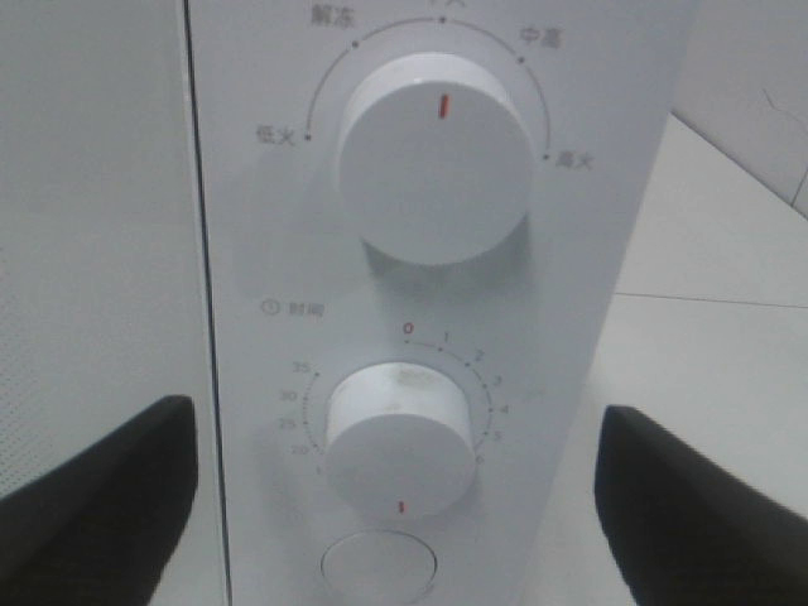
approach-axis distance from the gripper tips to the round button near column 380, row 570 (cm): 5
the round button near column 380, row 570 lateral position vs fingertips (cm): 1 to the left
